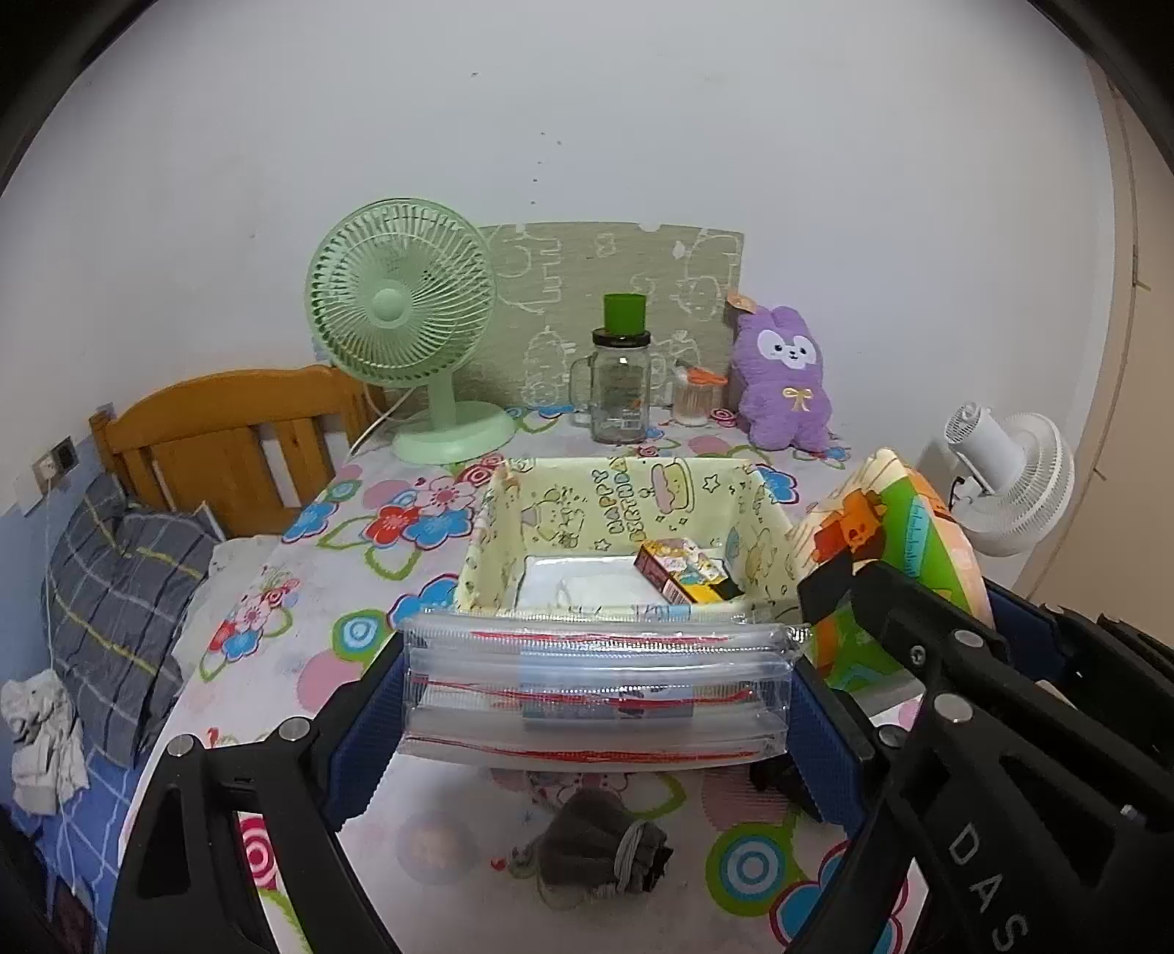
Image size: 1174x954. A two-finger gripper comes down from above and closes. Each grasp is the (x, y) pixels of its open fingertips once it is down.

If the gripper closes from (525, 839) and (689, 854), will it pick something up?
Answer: Yes

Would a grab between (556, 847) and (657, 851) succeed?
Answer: No

